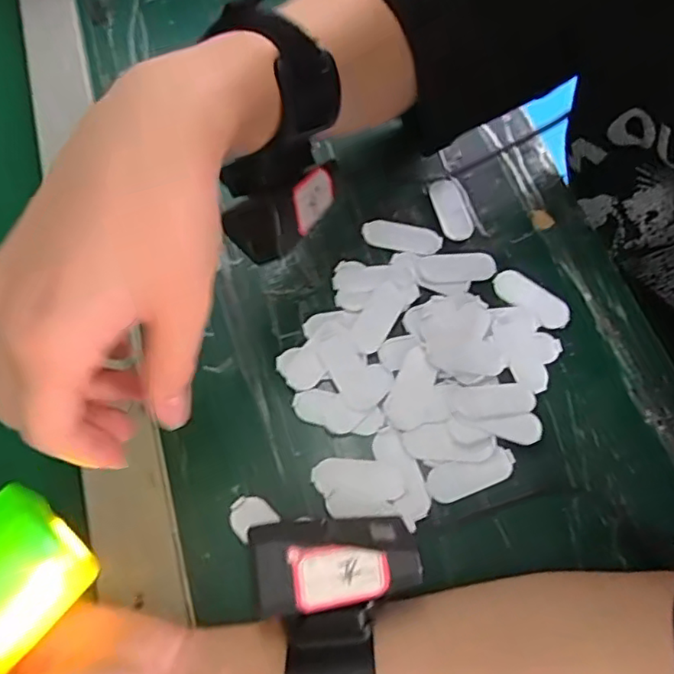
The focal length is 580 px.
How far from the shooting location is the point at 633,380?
0.34m

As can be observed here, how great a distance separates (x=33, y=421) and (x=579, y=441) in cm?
26.9

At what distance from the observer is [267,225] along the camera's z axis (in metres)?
0.27

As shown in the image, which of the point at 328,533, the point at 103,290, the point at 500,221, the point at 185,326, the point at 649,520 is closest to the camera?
the point at 103,290

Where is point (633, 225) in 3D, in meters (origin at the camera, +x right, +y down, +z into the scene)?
(0.210, -0.079, 0.401)

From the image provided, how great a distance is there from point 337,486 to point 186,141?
0.18 m

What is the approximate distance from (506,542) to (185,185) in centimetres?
23.4

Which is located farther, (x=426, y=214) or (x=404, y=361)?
(x=426, y=214)

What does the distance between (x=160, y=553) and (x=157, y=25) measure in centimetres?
39.6

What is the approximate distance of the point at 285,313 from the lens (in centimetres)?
35.1

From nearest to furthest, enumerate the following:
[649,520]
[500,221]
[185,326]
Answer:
1. [185,326]
2. [649,520]
3. [500,221]

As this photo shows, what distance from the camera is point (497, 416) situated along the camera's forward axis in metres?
0.32

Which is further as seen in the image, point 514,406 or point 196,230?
point 514,406

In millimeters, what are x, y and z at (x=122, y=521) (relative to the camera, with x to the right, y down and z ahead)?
(-108, 93, 296)

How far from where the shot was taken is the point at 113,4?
467 millimetres

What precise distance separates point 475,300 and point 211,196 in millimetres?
192

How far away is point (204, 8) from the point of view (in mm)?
476

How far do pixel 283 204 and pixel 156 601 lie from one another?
0.20 m

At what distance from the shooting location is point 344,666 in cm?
22.5

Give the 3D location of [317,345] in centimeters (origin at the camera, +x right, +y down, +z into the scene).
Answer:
(-1.1, 0.5, 33.8)

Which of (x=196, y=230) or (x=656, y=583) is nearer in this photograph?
(x=196, y=230)

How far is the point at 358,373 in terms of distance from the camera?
330 mm

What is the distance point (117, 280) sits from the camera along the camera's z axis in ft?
0.63
